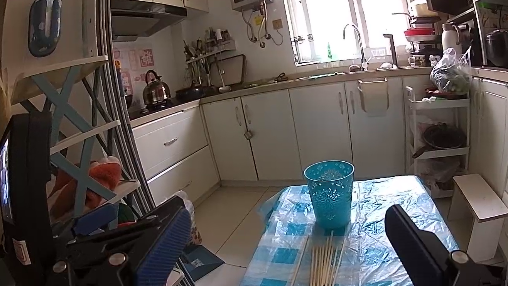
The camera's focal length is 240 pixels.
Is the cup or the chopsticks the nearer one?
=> The nearer one is the chopsticks.
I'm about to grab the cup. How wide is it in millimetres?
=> Just about 117mm.
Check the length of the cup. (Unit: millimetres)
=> I make the cup about 204mm.
